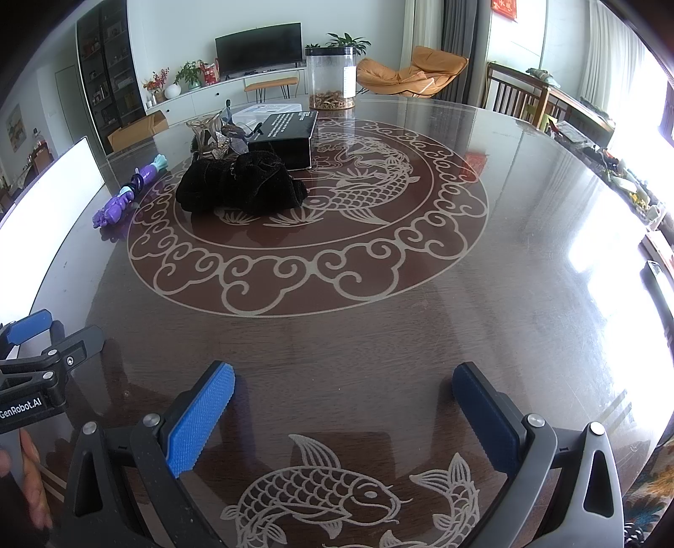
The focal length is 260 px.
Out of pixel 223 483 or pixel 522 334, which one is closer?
pixel 223 483

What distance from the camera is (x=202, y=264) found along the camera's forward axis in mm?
151

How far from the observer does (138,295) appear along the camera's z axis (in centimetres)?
13.7

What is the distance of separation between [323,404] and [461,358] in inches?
2.71

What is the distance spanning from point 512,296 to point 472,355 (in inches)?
2.11

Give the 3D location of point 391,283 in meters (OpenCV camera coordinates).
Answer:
(0.028, -0.004, 0.141)

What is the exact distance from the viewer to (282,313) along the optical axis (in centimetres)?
13.0

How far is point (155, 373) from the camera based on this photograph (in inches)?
4.23

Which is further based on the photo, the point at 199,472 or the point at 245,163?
the point at 245,163

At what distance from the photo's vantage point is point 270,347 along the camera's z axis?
0.390 feet

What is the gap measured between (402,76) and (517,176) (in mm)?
2078

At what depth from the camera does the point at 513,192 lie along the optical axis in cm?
21.0

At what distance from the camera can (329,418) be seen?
0.10m

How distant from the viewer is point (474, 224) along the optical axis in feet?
0.57

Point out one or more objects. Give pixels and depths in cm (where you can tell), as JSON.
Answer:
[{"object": "clear cylinder jar", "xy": [330, 78]}, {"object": "purple toy wand", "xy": [121, 198]}, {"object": "black box", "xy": [287, 135], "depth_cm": 19.5}, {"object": "clear plastic box", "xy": [261, 111]}, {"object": "crumpled black cloth", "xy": [240, 184], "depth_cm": 16.3}]

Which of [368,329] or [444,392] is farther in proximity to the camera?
[368,329]

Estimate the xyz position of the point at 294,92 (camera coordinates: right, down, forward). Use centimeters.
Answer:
(-45.9, -194.9, 200.5)

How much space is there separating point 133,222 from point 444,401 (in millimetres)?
288
